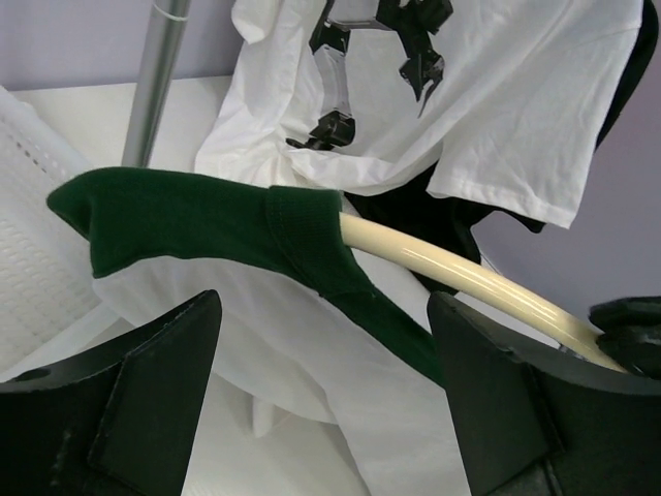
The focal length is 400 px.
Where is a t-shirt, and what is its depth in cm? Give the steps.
Location: (354, 93)
Edge pixels: (237, 63), (605, 114)
Size in pixels = √((605 - 237)² + (114 - 63)²) = 372 px
Actual size ≈ 47.8 cm
Depth = focal length · actual size / size in pixels = 400 · 47.8 / 372 = 51.4 cm
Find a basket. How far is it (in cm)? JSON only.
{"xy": [54, 314], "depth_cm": 36.6}
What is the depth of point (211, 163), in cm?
54.8
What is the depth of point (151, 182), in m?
0.154
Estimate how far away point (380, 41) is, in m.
0.493
